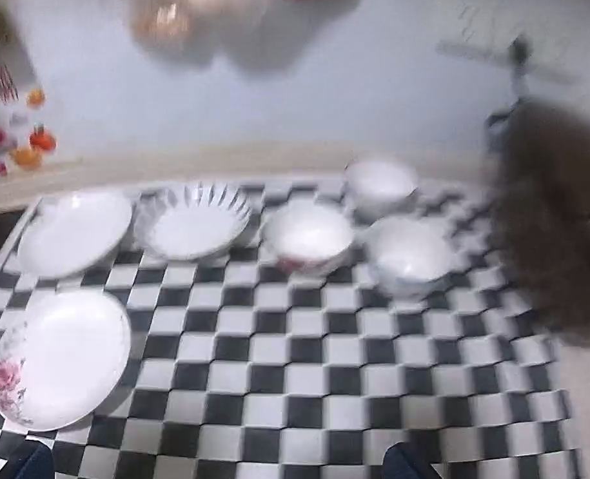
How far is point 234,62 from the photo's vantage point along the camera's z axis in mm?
552

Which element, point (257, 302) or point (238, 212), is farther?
point (238, 212)

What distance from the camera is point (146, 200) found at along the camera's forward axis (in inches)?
25.29

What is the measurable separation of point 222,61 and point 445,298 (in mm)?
452

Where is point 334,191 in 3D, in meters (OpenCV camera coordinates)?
(0.066, -0.081, 0.659)

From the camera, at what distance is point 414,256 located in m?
0.475

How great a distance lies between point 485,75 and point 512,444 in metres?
0.513

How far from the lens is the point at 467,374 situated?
16.23 inches

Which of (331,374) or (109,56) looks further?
(109,56)

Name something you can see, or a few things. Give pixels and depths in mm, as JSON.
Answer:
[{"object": "flowered plate", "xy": [62, 360], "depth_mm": 420}, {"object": "white plate", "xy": [75, 232], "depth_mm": 597}, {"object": "striped plate", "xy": [192, 221], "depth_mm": 608}, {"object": "bowls", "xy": [308, 237], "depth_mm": 526}]

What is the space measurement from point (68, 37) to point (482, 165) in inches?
27.90

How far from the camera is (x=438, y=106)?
592mm

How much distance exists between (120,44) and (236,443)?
1.864 ft

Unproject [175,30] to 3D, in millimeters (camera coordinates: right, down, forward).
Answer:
(-140, -289, 466)

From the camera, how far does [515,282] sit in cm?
47.6

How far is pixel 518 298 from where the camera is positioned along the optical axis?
0.485 meters

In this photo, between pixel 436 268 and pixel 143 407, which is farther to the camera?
pixel 436 268

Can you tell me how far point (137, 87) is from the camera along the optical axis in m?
0.570
